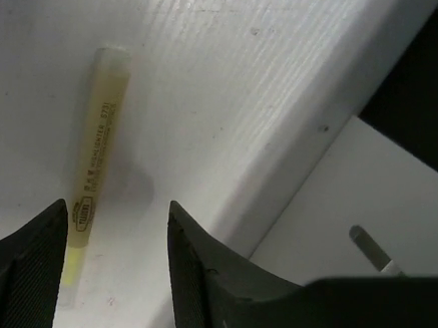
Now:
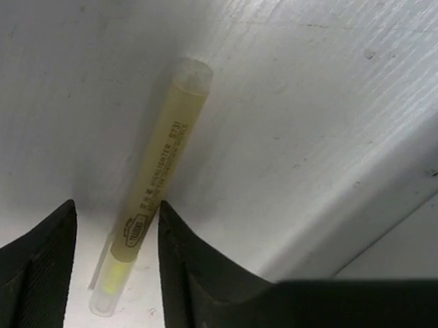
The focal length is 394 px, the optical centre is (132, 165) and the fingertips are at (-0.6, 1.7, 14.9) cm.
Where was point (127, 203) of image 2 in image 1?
[73, 189]
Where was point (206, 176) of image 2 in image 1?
[140, 153]
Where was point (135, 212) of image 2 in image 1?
[81, 195]
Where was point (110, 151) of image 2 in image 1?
[51, 141]
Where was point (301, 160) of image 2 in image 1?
[218, 130]
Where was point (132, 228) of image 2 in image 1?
[80, 211]
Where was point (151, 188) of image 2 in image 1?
[92, 169]
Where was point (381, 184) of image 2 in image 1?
[286, 143]
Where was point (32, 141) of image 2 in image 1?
out of view
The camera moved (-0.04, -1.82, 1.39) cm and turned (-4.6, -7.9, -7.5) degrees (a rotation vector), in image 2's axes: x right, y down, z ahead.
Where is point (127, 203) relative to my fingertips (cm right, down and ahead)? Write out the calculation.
In image 1: (73, 189)
Lens distortion: small
Corrected for the turn = (73, 189) rotated by (4.6, 7.9, 7.5) degrees = (127, 153)
Disparity in y = 153 − 203 = -50 px
Pixels from centre = 153 − 165 = -12 px
Depth = (focal length × move down − pixels from centre × move ahead) / disparity = (394 × (-1.82) − (-12) × 1.39) / (-50) = (-717.08 − (-16.68)) / (-50) = -700.4 / (-50) = 14.0 cm
Right of the camera = (x − centre x) × depth / focal length = (127 − 132) × 14.0 / 394 = -0.2 cm
Down from the camera = (y − centre y) × depth / focal length = (203 − 165) × 14.0 / 394 = 1.4 cm
From the fingertips = (right, down, depth) − fingertips = (-0.2, 1.4, 14.0) − (-0.6, 1.7, 14.9) = (0.4, -0.3, -0.9) cm
Is that point where the fingertips would close? yes
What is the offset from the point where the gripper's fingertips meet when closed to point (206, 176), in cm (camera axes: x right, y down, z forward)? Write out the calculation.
In image 1: (140, 153)
Lens distortion: small
Corrected for the turn = (140, 153) rotated by (4.6, 7.9, 7.5) degrees = (199, 126)
Disparity in y = 126 − 176 = -50 px
Pixels from centre = 126 − 165 = -39 px
Depth = (focal length × move down − pixels from centre × move ahead) / disparity = (394 × (-1.82) − (-39) × 1.39) / (-50) = (-717.08 − (-54.21)) / (-50) = -662.87 / (-50) = 13.3 cm
Right of the camera = (x − centre x) × depth / focal length = (206 − 132) × 13.3 / 394 = 2.5 cm
Down from the camera = (y − centre y) × depth / focal length = (176 − 165) × 13.3 / 394 = 0.4 cm
From the fingertips = (right, down, depth) − fingertips = (2.5, 0.4, 13.3) − (-0.6, 1.7, 14.9) = (3.1, -1.3, -1.6) cm
Is that point where the fingertips would close? no
